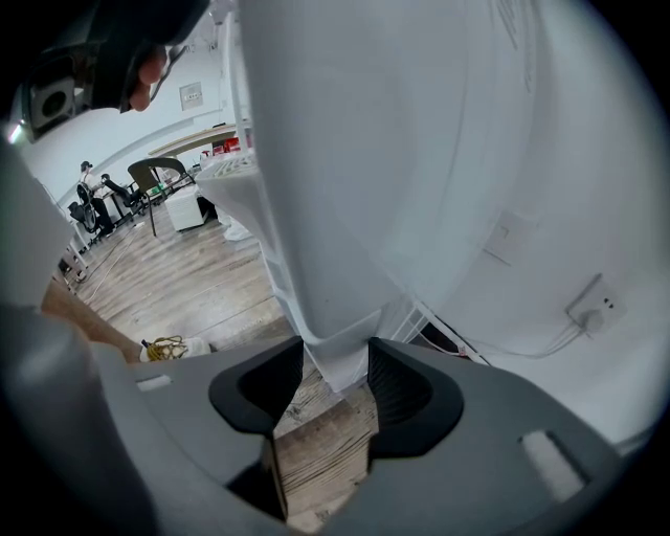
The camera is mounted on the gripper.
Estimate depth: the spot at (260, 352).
2.6 inches

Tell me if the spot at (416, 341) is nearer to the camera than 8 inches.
no

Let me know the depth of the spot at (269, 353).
2.6 inches

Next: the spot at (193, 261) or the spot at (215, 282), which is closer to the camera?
the spot at (215, 282)

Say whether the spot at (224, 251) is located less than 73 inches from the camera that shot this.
yes

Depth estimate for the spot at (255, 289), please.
22.4 inches

